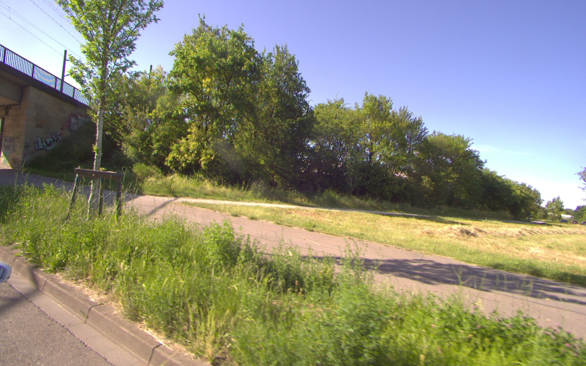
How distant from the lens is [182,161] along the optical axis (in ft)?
60.0

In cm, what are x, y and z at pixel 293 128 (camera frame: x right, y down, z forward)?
(-8, -521, 2614)

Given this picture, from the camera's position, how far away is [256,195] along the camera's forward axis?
1781 cm

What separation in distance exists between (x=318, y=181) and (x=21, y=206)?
21.5m

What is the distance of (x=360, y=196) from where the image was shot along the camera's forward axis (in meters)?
27.7

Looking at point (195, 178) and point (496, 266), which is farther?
point (195, 178)

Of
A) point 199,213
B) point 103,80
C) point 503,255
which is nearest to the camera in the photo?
point 103,80

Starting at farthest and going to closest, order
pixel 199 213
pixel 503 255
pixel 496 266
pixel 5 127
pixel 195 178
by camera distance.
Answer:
pixel 5 127, pixel 195 178, pixel 199 213, pixel 503 255, pixel 496 266

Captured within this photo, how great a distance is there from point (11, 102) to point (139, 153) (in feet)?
33.3

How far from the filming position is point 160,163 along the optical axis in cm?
1990

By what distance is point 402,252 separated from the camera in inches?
293

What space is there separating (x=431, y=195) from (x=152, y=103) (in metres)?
28.2

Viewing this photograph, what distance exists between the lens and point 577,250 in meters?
12.2

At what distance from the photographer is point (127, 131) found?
847 inches

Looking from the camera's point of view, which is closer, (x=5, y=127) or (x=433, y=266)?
(x=433, y=266)

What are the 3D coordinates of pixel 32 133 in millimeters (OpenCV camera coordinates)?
(-17842, -3802, 20497)

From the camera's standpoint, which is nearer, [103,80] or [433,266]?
[103,80]

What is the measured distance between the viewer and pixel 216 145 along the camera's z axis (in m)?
17.8

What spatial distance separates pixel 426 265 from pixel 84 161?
999 inches

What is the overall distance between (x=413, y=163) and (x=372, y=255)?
28846mm

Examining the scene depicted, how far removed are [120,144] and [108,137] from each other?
3.87 feet

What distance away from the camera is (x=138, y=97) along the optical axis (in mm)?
22907

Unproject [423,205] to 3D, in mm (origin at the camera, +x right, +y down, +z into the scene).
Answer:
(13475, 1394, 31379)
